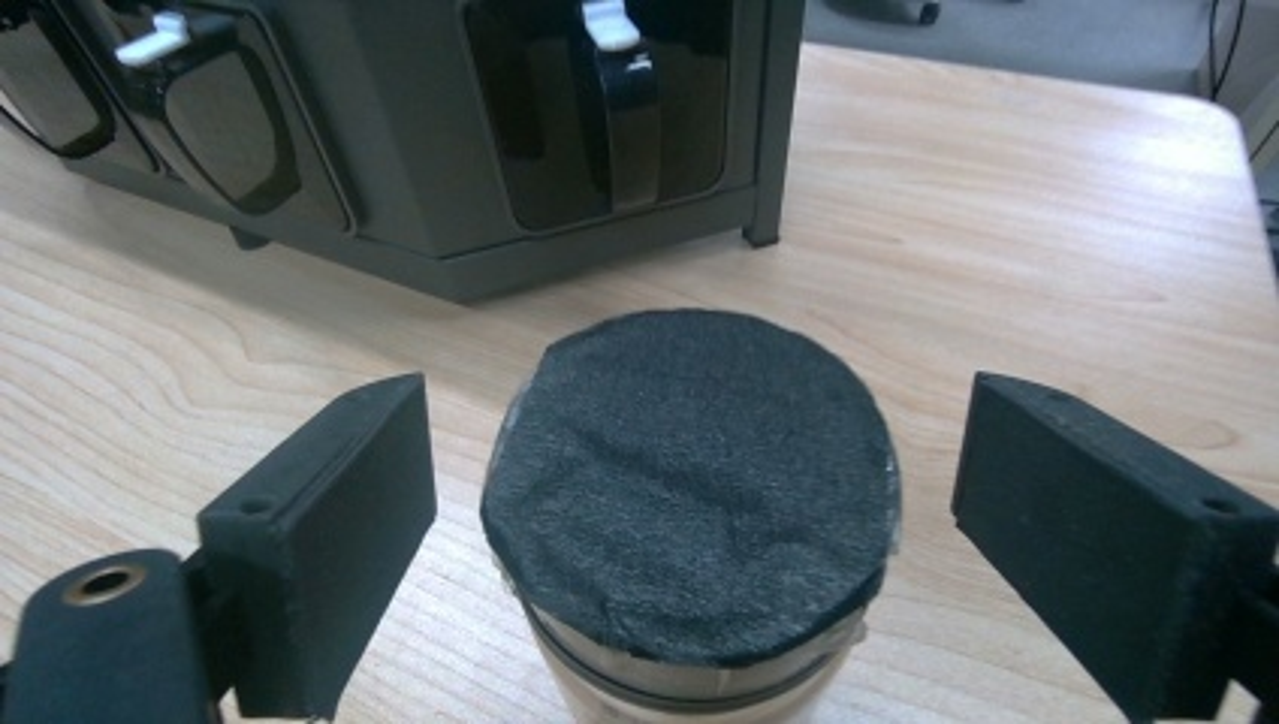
How wide does the hand have to open to take the black lid?
0.069m
